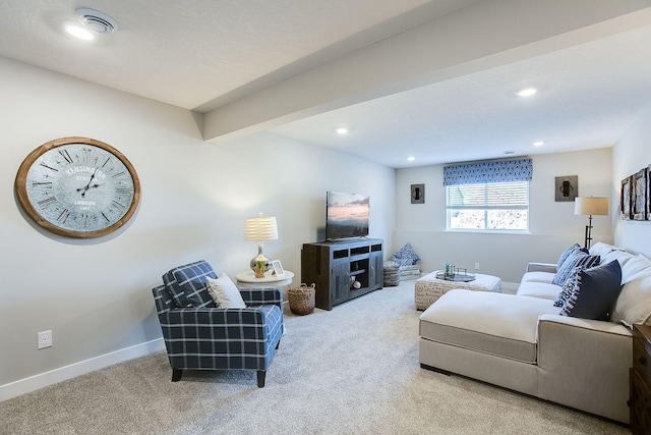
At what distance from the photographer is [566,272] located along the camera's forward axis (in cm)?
331

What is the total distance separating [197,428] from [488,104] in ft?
11.3

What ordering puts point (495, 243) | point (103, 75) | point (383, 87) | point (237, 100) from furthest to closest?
point (495, 243) > point (237, 100) > point (103, 75) > point (383, 87)

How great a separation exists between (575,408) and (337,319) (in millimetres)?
2298

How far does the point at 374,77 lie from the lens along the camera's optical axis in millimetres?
1920

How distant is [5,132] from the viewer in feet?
7.02

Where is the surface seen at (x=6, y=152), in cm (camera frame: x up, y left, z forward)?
(45, 222, 215)

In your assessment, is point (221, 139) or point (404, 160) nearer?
point (221, 139)

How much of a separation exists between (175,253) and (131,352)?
94 cm

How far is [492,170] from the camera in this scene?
559 centimetres

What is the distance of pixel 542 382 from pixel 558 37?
2.04 meters

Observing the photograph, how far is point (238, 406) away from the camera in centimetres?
202

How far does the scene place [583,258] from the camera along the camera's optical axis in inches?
122

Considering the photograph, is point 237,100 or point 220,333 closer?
point 220,333

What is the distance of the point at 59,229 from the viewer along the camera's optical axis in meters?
2.34

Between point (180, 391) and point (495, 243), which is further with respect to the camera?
point (495, 243)

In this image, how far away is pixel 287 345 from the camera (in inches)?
116

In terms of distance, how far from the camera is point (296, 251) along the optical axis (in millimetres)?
4348

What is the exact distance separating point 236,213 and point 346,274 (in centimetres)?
179

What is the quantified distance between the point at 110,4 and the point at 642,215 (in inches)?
176

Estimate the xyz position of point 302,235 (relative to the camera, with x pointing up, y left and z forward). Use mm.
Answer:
(-264, 330, 4461)

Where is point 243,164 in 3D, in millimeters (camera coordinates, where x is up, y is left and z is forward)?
(630, 975, 3680)

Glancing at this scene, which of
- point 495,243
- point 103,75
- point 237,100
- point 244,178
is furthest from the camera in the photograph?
point 495,243
